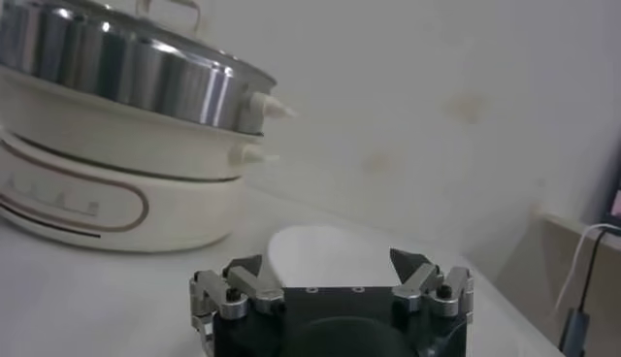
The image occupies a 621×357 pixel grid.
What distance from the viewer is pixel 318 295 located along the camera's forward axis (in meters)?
0.159

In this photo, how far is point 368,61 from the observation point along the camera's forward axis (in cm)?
71.6

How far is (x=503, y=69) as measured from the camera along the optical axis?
706mm

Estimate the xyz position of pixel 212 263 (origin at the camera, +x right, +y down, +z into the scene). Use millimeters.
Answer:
(-117, 91, 369)

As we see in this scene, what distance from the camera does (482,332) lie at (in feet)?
1.289

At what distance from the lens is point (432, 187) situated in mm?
747

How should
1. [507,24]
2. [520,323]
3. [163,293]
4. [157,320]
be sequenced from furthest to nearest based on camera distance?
[507,24], [520,323], [163,293], [157,320]

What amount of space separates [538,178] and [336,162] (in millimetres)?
469

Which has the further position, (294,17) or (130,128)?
(294,17)

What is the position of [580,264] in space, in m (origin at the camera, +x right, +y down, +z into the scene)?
(0.495, 0.148, 0.584)

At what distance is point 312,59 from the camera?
2.364 feet

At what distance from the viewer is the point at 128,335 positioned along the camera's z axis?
23.4 cm

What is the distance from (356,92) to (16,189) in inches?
24.00

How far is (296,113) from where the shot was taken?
738mm

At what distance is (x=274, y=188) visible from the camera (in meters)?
0.756

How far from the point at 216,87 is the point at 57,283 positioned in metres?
0.223

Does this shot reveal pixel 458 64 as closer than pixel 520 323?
No

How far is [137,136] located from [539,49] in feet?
2.673

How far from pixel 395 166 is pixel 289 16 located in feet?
1.361

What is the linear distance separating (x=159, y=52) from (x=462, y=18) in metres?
0.668

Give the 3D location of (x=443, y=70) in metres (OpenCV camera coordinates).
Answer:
(0.293, -0.255, 0.711)

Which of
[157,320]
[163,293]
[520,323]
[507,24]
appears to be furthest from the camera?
[507,24]

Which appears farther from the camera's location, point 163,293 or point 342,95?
point 342,95
